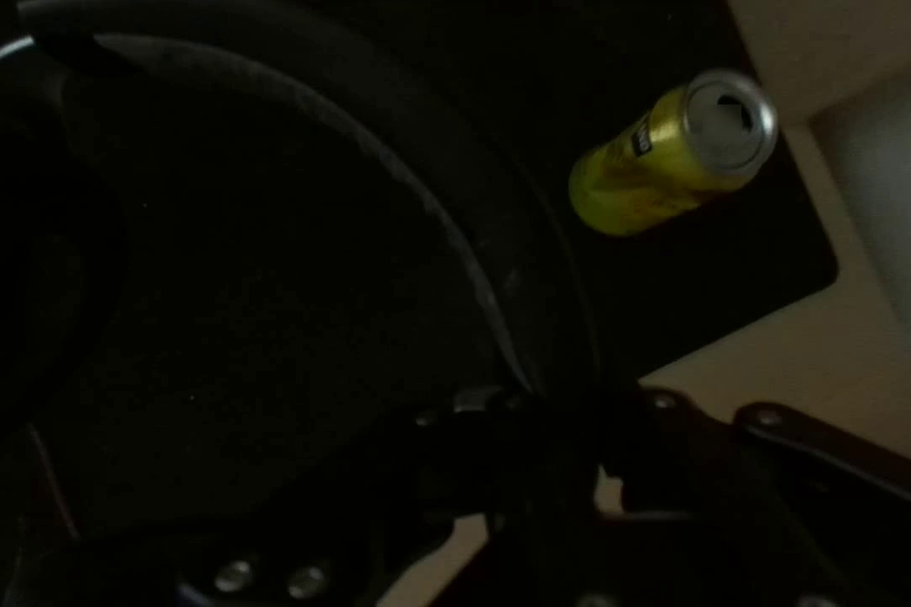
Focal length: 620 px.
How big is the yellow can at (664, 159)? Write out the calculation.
Real size ≈ 13.5 cm
Endpoints: (573, 207), (772, 105)
Size in pixels = √((772 − 573)² + (207 − 105)²) = 224 px
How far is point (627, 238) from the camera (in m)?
0.43
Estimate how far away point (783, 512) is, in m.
0.09
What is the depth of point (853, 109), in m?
0.46
